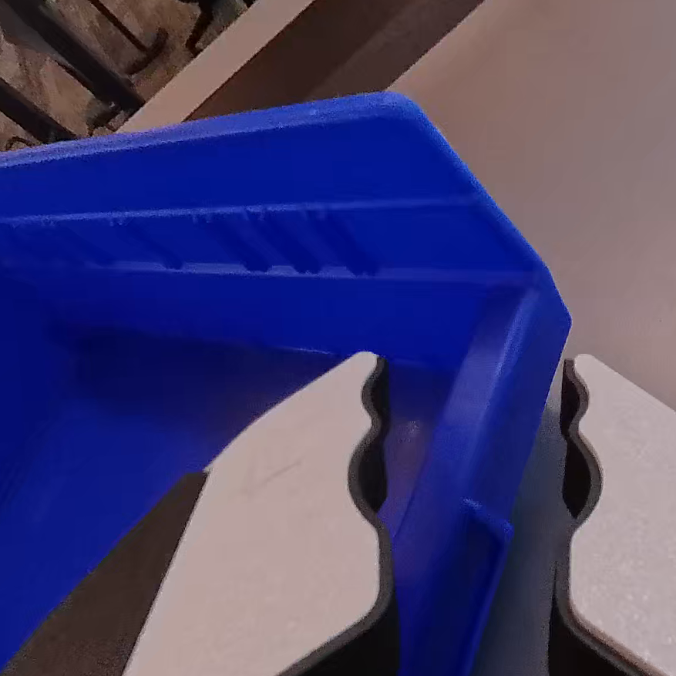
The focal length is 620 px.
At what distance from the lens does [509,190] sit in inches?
9.72

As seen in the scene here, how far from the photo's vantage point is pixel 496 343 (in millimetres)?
148

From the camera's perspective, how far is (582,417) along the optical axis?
9.8 cm

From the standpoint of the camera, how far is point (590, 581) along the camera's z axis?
68 mm

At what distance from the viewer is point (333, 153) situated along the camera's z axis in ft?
0.498

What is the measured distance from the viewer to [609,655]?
5.9cm

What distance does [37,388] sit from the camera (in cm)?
35.3
